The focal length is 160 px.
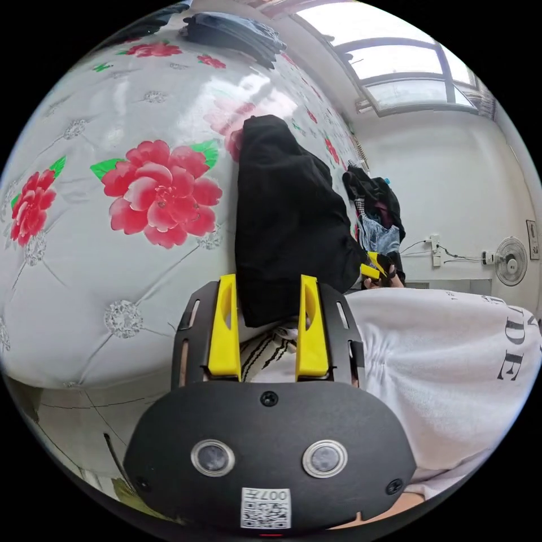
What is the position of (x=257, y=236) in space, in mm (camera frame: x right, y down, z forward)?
(-18, -47, 188)

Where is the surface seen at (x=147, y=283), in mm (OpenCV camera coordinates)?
(-118, 7, 121)

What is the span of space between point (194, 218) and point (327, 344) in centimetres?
17.4

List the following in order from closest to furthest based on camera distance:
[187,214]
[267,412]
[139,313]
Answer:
[267,412] < [139,313] < [187,214]

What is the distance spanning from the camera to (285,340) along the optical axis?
0.254 m

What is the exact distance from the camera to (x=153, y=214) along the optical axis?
126mm

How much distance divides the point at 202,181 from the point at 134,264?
0.125 meters

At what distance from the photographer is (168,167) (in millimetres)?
132

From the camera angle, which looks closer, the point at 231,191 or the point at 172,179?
the point at 172,179

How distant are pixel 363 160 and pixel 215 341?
6.924 feet

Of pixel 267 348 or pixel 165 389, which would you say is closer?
pixel 165 389

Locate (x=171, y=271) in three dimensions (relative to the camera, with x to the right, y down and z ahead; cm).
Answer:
(-10.0, -0.4, 13.9)

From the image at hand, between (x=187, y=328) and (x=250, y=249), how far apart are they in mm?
127

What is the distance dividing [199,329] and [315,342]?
60 mm

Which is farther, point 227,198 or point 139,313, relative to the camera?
point 227,198

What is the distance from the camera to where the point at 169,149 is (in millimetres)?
128

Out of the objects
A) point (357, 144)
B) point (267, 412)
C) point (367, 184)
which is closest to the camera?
point (267, 412)

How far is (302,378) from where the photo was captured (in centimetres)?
6.2

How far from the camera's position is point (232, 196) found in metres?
0.195

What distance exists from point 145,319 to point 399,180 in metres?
2.141

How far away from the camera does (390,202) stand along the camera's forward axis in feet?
2.376

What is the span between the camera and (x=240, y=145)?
0.666 ft

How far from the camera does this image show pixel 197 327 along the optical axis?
0.077 meters
